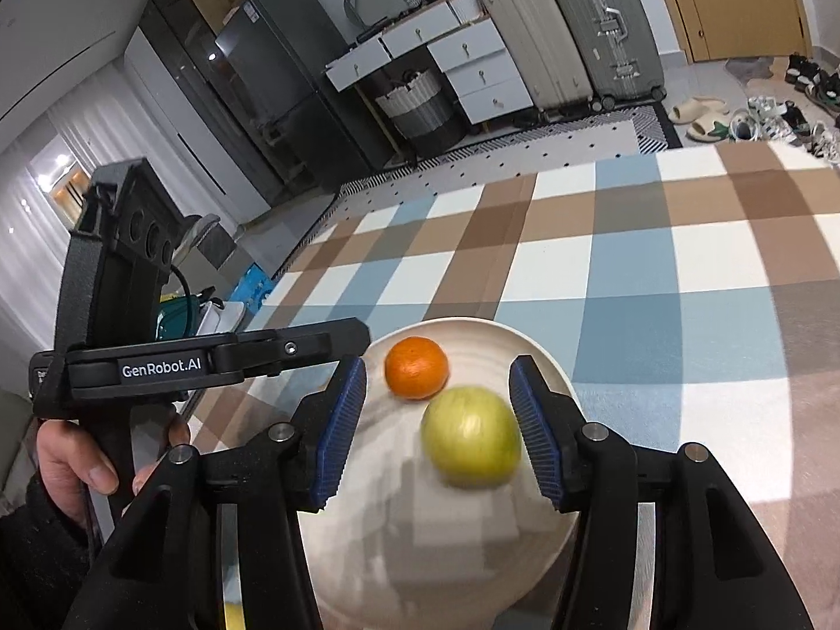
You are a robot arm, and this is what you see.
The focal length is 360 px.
- what depth is the orange at
Answer in a sentence.
- It's roughly 19.4 cm from the lens.
- How wide is the orange, for grasping purposes? Tell me briefly.
- Just about 3.6 cm.
- Give me the range from the camera to the cream plate. Tell me briefly.
- 14.1 cm.
- Determine the distance from the cream plate located at (402, 550) to the orange located at (415, 363). Tell me briefly.
- Straight line: 10.4 cm.
